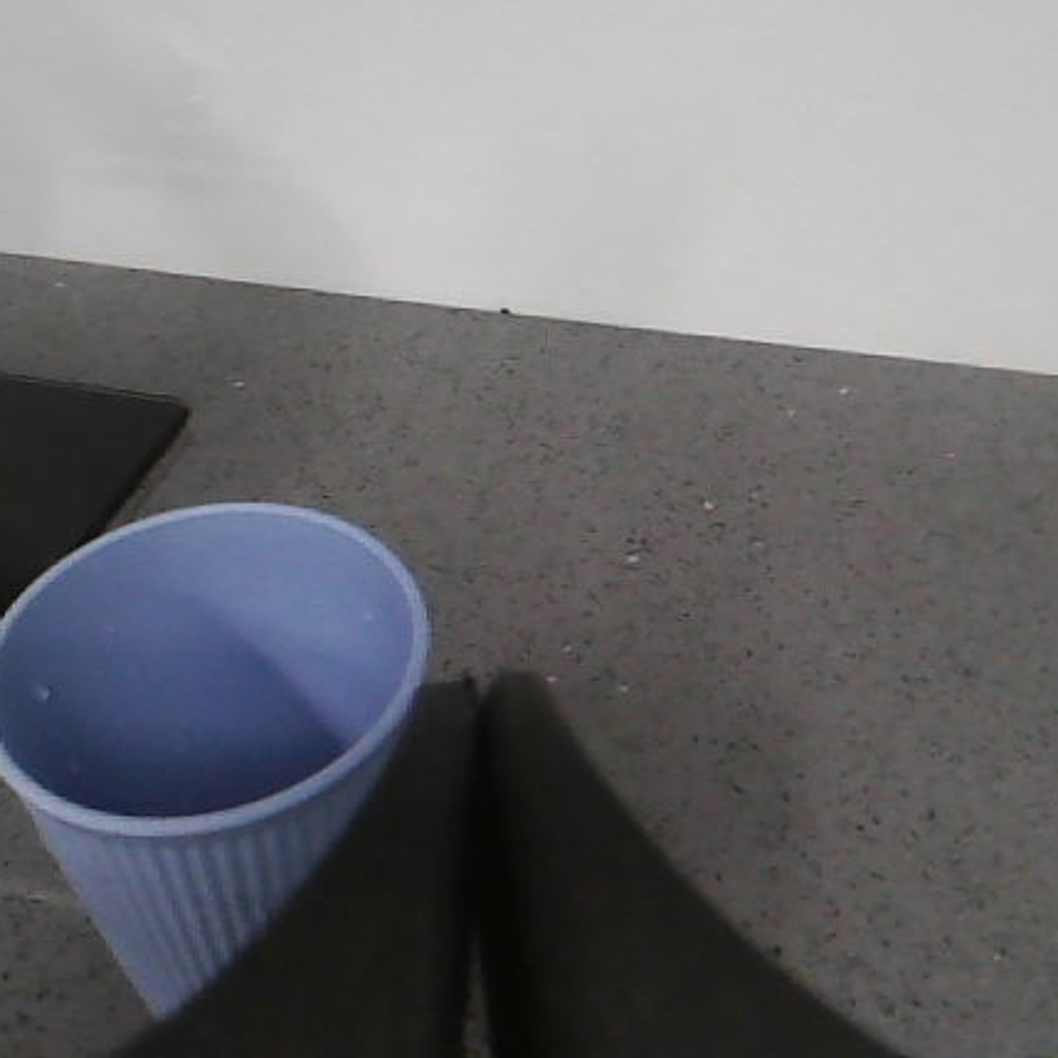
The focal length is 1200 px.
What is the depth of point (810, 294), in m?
0.49
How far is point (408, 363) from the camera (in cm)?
49.5
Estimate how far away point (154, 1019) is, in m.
0.28
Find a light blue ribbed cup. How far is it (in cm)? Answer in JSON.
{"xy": [193, 699], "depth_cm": 27.1}
